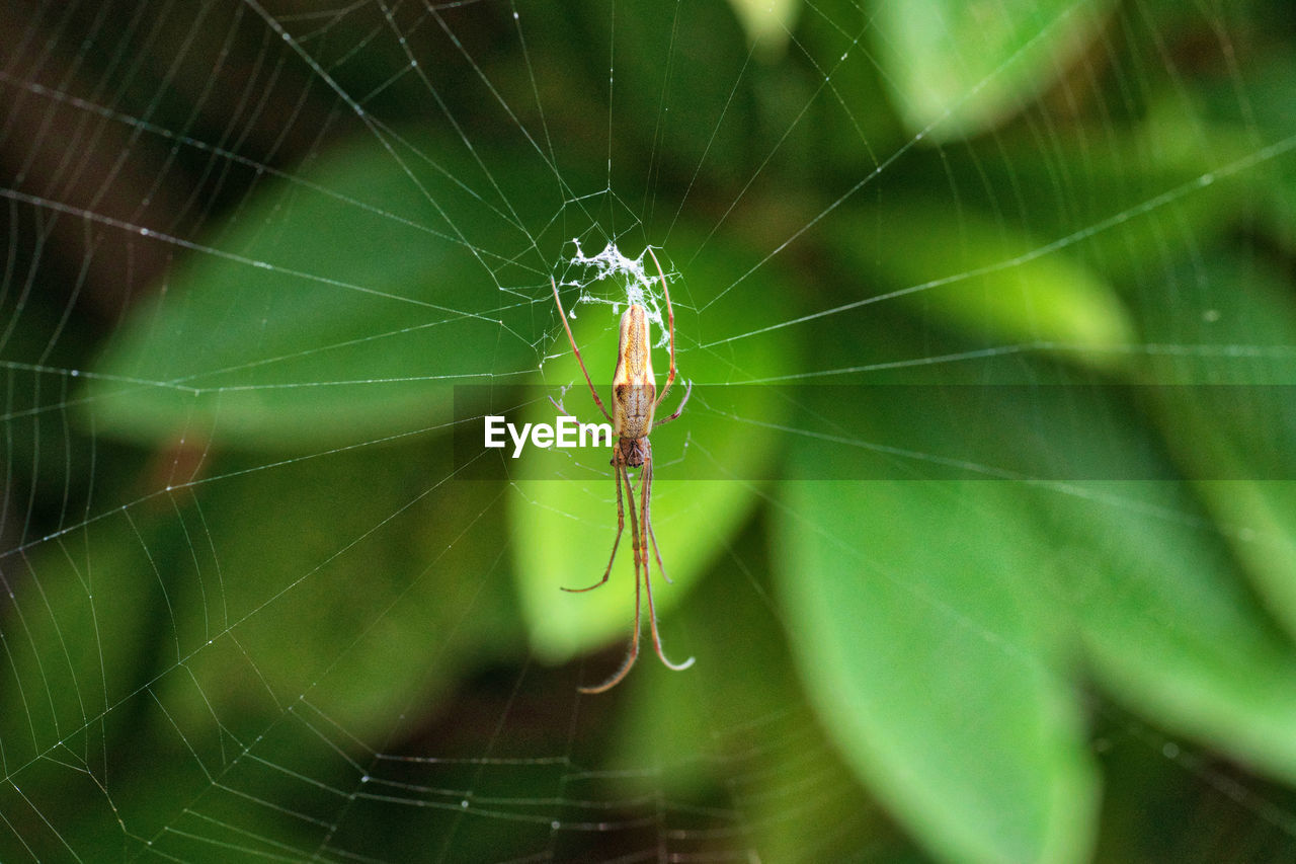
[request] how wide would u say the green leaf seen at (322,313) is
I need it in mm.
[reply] 28mm
